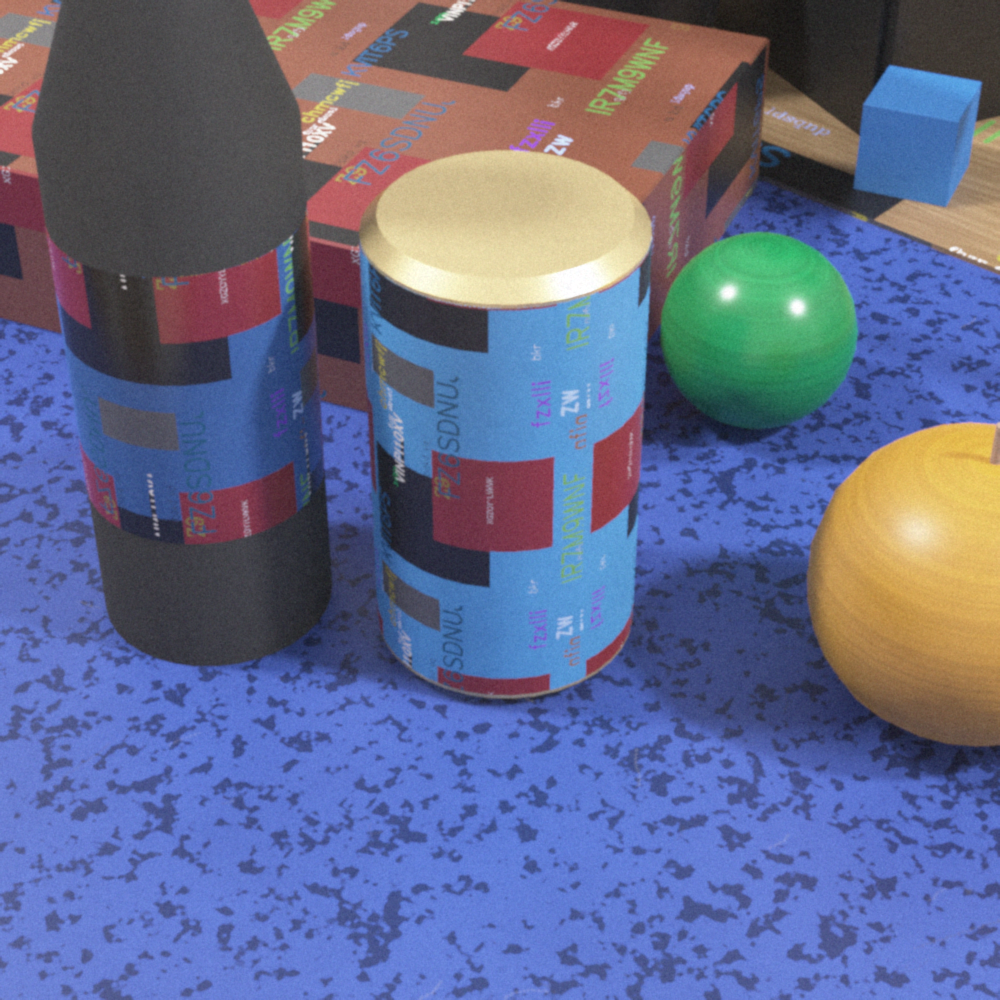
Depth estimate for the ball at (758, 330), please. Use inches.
21.9
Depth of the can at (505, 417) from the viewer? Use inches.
17.6
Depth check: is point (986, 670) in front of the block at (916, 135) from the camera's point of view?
Yes.
